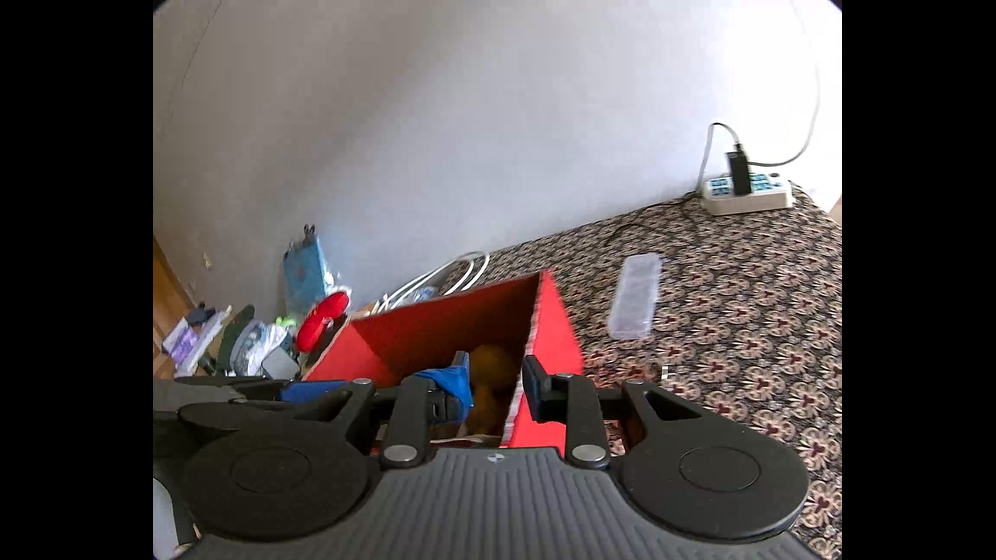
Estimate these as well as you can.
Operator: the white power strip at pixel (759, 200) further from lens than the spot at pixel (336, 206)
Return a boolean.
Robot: False
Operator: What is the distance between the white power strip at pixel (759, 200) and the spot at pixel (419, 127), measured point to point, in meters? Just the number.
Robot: 0.670
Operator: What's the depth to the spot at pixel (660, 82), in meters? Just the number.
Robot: 0.453
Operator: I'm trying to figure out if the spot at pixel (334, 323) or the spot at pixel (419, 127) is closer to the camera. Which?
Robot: spot at pixel (419, 127)
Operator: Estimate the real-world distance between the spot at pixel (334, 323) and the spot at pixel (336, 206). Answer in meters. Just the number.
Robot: 0.315
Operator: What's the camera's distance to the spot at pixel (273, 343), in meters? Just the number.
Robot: 0.703
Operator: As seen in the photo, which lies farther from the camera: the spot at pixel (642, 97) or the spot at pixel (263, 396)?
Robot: spot at pixel (642, 97)
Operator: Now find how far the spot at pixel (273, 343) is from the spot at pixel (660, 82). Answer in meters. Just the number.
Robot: 1.070
